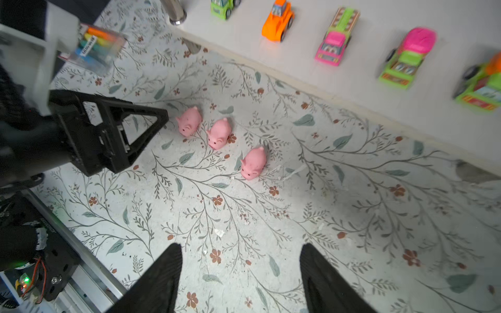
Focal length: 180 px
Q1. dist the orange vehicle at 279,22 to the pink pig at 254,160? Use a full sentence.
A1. A straight line from the orange vehicle at 279,22 to the pink pig at 254,160 would be 17.2 cm long.

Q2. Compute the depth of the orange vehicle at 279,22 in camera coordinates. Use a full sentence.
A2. In this image, the depth of the orange vehicle at 279,22 is roughly 22.5 cm.

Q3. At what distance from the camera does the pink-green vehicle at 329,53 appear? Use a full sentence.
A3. Measured from the camera, the pink-green vehicle at 329,53 is 20.7 cm away.

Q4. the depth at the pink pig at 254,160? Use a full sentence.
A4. The pink pig at 254,160 is at a depth of 25.3 cm.

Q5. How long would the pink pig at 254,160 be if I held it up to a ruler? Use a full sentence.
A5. The object referred to as the pink pig at 254,160 is roughly 4.7 cm long.

